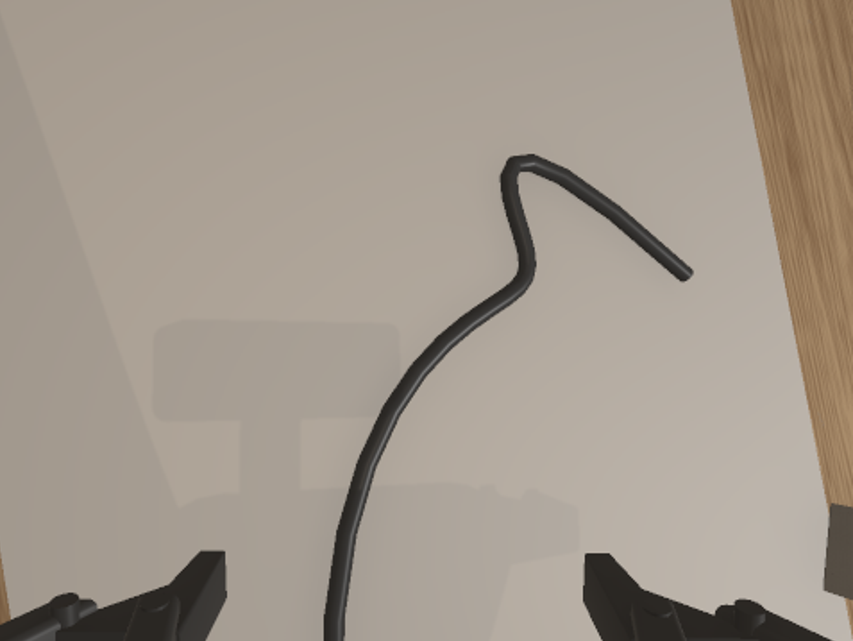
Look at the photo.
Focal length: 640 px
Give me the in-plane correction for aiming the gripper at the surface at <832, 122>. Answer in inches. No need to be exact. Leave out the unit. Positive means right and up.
[+8, +5]
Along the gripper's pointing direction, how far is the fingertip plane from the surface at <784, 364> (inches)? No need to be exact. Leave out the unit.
6
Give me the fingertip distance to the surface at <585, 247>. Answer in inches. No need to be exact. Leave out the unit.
6
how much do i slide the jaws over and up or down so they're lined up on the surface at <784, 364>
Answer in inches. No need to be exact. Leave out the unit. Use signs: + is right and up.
[+6, +0]
